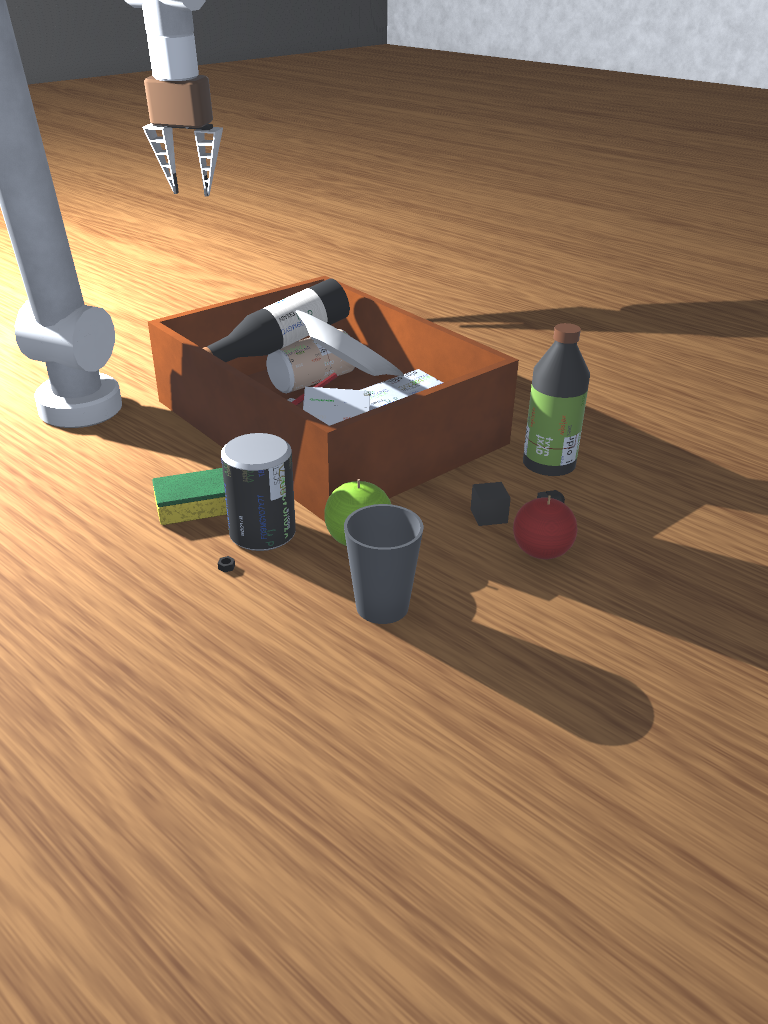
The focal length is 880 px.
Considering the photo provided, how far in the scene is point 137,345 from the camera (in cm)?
141.3

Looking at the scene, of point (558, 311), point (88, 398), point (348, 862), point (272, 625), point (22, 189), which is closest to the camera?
point (348, 862)

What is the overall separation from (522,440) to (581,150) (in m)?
1.867

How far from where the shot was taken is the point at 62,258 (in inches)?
42.50

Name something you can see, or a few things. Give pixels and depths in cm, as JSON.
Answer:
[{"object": "sponge", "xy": [190, 496], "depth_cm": 98.9}, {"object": "bottle", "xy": [283, 322], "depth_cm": 120.1}]

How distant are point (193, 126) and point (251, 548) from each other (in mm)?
683

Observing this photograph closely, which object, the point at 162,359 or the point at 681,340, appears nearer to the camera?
the point at 162,359

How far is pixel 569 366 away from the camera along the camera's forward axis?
1024 millimetres

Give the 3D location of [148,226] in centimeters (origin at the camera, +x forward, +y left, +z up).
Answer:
(196.0, 52.6, 63.8)

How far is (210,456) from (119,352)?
377 millimetres

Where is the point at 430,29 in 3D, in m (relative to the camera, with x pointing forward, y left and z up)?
(4.740, -0.251, 2.609)

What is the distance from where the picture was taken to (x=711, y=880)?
0.634 meters

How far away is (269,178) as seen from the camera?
7.675 ft

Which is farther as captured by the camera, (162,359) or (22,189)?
(162,359)

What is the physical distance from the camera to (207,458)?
1.120m

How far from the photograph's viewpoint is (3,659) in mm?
812

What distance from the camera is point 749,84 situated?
3800 mm

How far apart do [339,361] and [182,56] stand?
46.8cm
